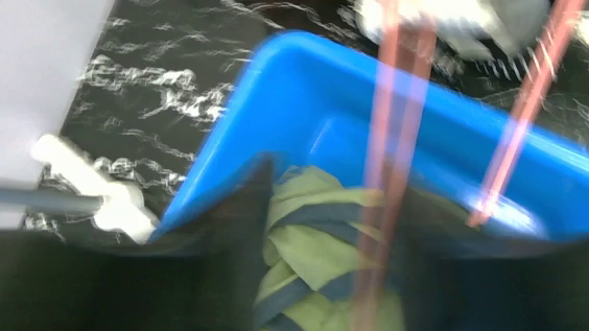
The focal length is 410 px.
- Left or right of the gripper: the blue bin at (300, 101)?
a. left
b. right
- a
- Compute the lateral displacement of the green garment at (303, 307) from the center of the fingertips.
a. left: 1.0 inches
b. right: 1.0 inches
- a
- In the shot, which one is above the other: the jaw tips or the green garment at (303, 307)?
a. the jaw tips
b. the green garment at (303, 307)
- a
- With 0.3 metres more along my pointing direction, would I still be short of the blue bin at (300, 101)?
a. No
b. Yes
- a
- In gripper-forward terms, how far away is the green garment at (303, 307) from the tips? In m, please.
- 0.014 metres.
